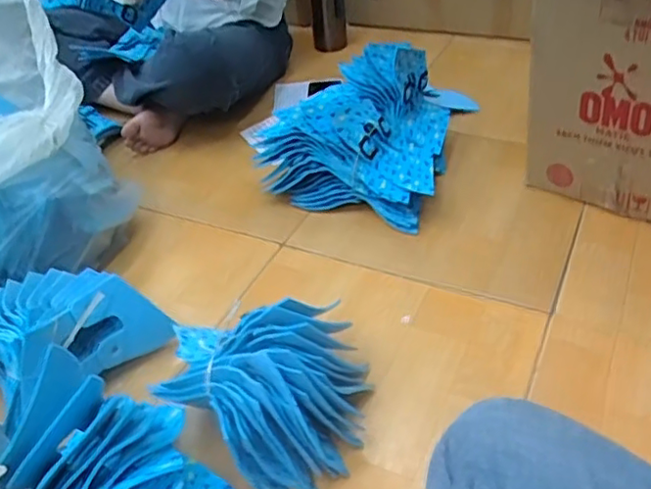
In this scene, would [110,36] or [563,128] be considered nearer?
[563,128]

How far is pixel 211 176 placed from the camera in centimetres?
109.1

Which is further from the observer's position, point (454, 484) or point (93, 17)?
point (93, 17)

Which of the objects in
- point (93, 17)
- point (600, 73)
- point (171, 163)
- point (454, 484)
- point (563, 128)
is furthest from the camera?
point (93, 17)

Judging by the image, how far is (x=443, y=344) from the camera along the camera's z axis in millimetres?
778

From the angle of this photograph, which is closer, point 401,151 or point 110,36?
point 401,151

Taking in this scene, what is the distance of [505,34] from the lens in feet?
4.653

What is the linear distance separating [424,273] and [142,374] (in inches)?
15.65

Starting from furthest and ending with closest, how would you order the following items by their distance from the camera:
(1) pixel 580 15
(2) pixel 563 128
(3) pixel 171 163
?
(3) pixel 171 163, (2) pixel 563 128, (1) pixel 580 15

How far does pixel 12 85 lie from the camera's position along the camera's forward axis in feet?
3.405

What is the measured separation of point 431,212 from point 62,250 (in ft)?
1.741

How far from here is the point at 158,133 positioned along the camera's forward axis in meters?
1.193

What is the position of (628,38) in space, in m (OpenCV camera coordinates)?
(0.377, -0.255, 0.752)

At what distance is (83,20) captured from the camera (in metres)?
1.358

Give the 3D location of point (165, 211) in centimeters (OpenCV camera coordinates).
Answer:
(-27.6, -5.8, 109.5)

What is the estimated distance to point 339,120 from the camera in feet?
3.021

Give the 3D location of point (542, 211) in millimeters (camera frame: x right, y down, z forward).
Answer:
(333, -51, 944)

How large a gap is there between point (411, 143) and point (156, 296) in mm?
460

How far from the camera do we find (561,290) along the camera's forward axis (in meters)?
0.809

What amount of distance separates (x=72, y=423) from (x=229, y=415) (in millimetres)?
142

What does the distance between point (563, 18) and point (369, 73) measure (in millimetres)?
348

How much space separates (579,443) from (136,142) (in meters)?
0.988

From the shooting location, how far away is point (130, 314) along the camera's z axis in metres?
0.777
